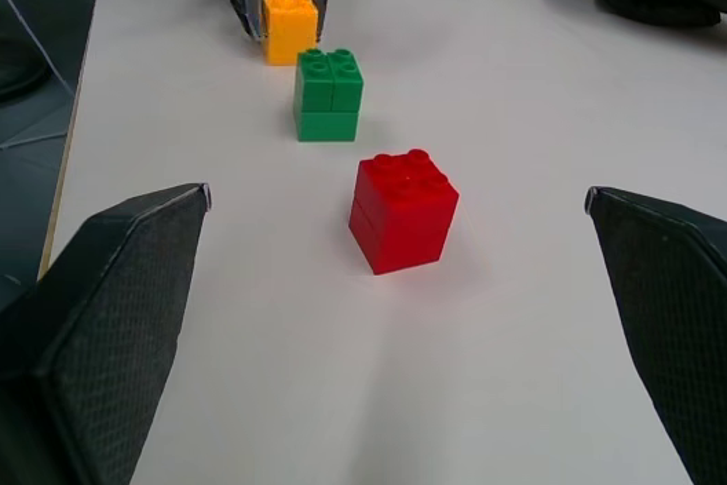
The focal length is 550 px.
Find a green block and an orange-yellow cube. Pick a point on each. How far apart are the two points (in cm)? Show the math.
Green block: at (315, 127), depth ~ 29.8 cm
Orange-yellow cube: at (288, 10), depth ~ 34.6 cm
Gap in the image plane ~ 8.1 cm
Depth gap = 34.6 - 29.8 = 4.8 cm
Straight-line distance = sqrt(gap in the image plane**2 + depth gap**2) = sqrt(8.1**2 + 4.8**2) = 9.4 cm
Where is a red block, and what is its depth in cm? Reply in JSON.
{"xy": [405, 203], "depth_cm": 21.8}
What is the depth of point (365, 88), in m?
0.358
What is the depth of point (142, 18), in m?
0.387
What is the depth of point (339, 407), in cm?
18.3
